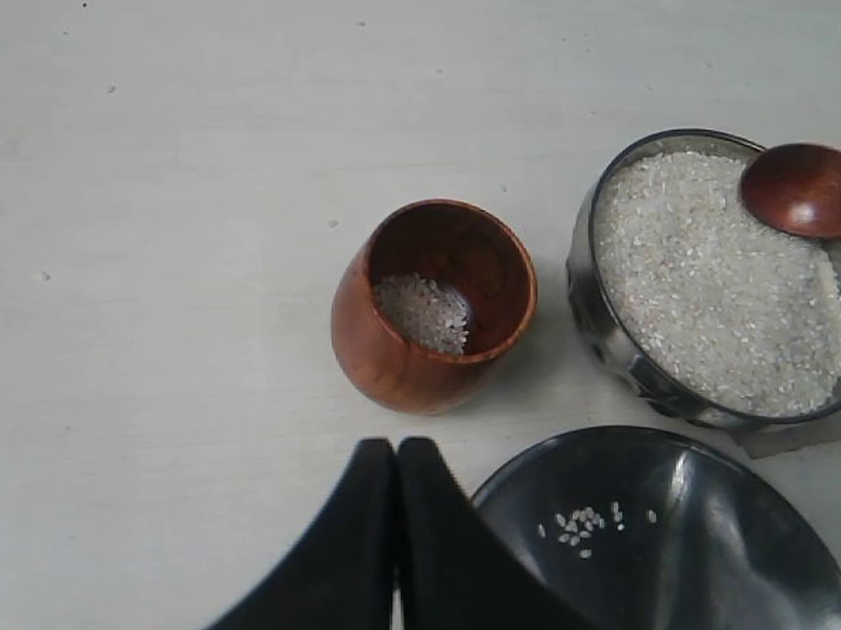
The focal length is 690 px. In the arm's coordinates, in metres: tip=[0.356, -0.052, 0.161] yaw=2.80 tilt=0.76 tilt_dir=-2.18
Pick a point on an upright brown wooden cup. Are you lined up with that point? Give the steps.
Upright brown wooden cup: pixel (409, 360)
Where the gripper would land if lowered vertically: (281, 538)
Offset right in the picture ≈ 0.032 m
Offset up in the picture ≈ 0.055 m
Picture right, in the arm's axes = (cos(yaw), sin(yaw)) = (cos(2.80), sin(2.80)) = (-0.942, 0.335)
Picture up, in the arm's axes = (-sin(yaw), cos(yaw)) = (-0.335, -0.942)
Move = offset right · picture right + offset up · picture up = 0.032 · (-0.942, 0.335) + 0.055 · (-0.335, -0.942) = (-0.049, -0.041) m
Target = tip + move = (0.356, -0.052) + (-0.049, -0.041) = (0.307, -0.093) m
Length of the move = √((-0.049)² + (-0.041)²) = 0.064 m
Lined up (within 0.02 m)? 0.064 ≥ 0.02, so no
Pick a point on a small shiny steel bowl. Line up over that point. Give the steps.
Small shiny steel bowl: pixel (590, 330)
Where the gripper would land if lowered vertically: (281, 538)
Offset right in the picture ≈ 0.120 m
Offset up in the picture ≈ 0.083 m
Picture right, in the arm's axes = (cos(yaw), sin(yaw)) = (cos(2.80), sin(2.80)) = (-0.942, 0.335)
Picture up, in the arm's axes = (-sin(yaw), cos(yaw)) = (-0.335, -0.942)
Move = offset right · picture right + offset up · picture up = 0.120 · (-0.942, 0.335) + 0.083 · (-0.335, -0.942) = (-0.141, -0.038) m
Target = tip + move = (0.356, -0.052) + (-0.141, -0.038) = (0.215, -0.090) m
Length of the move = √((-0.141)² + (-0.038)²) = 0.146 m
Lined up already (within 0.02 m)? 0.146 ≥ 0.02, so no
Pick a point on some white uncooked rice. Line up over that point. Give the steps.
White uncooked rice: pixel (713, 281)
Where the gripper would land if lowered vertically: (281, 538)
Offset right in the picture ≈ 0.172 m
Offset up in the picture ≈ 0.106 m
Picture right, in the arm's axes = (cos(yaw), sin(yaw)) = (cos(2.80), sin(2.80)) = (-0.942, 0.335)
Picture up, in the arm's axes = (-sin(yaw), cos(yaw)) = (-0.335, -0.942)
Move = offset right · picture right + offset up · picture up = 0.172 · (-0.942, 0.335) + 0.106 · (-0.335, -0.942) = (-0.198, -0.042) m
Target = tip + move = (0.356, -0.052) + (-0.198, -0.042) = (0.158, -0.094) m
Length of the move = √((-0.198)² + (-0.042)²) = 0.202 m
Lined up already (within 0.02 m)? 0.202 ≥ 0.02, so no
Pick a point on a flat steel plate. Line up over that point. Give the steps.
Flat steel plate: pixel (699, 594)
Where the gripper would land if lowered vertically: (281, 538)
Offset right in the picture ≈ 0.180 m
Offset up in the picture ≈ -0.020 m
Picture right, in the arm's axes = (cos(yaw), sin(yaw)) = (cos(2.80), sin(2.80)) = (-0.942, 0.335)
Picture up, in the arm's axes = (-sin(yaw), cos(yaw)) = (-0.335, -0.942)
Move = offset right · picture right + offset up · picture up = 0.180 · (-0.942, 0.335) + (-0.020) · (-0.335, -0.942) = (-0.163, 0.079) m
Target = tip + move = (0.356, -0.052) + (-0.163, 0.079) = (0.193, 0.027) m
Length of the move = √((-0.163)² + 0.079²) = 0.181 m
Lined up already (within 0.02 m)? 0.181 ≥ 0.02, so no
